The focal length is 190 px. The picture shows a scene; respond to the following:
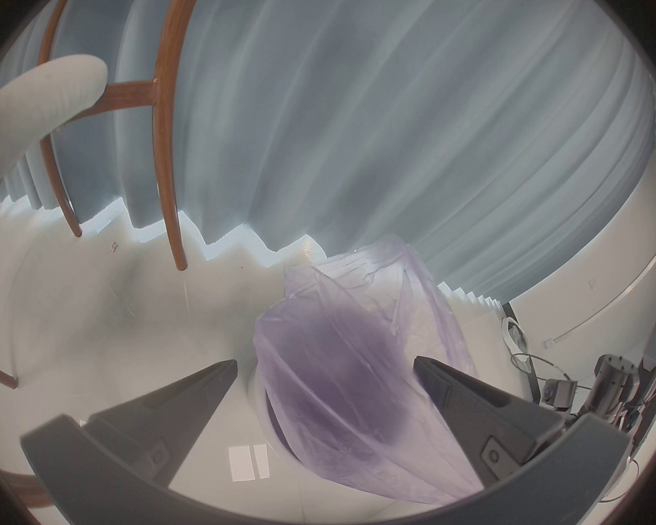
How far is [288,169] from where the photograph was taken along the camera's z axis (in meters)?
0.375

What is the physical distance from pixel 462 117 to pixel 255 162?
0.446 m

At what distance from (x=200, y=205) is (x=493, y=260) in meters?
1.188

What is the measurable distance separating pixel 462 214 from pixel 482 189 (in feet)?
0.434

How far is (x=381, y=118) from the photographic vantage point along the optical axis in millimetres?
340

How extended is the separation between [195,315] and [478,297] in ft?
5.193

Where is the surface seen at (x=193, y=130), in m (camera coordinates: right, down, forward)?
(-0.268, -0.270, 0.285)

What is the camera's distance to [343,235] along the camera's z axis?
0.559 meters

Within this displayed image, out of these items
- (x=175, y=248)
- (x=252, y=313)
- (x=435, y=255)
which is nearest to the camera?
(x=175, y=248)

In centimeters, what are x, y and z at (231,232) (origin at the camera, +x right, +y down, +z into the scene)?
(-28.7, -9.1, 52.6)

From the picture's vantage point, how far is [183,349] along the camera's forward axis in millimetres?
303

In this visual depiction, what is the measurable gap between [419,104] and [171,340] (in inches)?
28.09

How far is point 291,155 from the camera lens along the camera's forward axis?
35.5 centimetres

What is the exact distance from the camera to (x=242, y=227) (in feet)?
1.805

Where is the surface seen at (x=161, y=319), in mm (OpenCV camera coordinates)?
(-354, 119, 310)

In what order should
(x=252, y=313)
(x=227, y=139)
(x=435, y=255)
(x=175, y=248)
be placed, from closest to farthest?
(x=227, y=139)
(x=175, y=248)
(x=252, y=313)
(x=435, y=255)

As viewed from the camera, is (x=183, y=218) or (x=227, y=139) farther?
(x=183, y=218)

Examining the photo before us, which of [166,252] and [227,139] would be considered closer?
[227,139]

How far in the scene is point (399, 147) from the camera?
0.376 meters

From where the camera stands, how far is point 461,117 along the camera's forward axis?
282 mm

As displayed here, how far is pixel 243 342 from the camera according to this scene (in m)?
0.378

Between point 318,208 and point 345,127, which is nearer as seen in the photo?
point 345,127

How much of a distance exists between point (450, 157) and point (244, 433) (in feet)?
2.633
